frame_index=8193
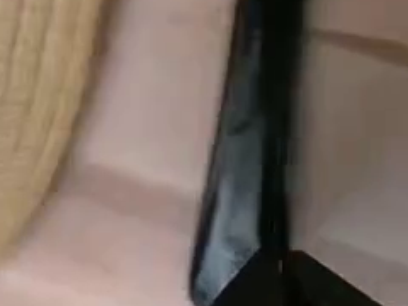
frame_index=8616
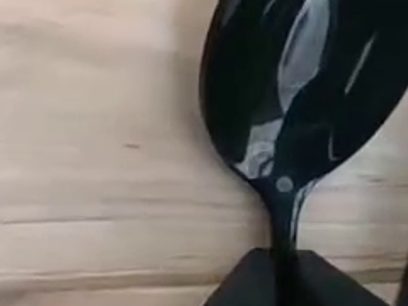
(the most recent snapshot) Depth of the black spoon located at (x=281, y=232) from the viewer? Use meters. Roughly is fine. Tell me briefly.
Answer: Around 0.09 metres.
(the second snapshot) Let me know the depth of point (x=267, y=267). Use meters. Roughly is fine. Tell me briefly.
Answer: Approximately 0.09 metres.
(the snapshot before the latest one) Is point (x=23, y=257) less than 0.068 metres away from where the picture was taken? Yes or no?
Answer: no
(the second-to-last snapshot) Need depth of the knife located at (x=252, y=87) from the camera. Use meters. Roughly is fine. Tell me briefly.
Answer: Maybe 0.09 metres.
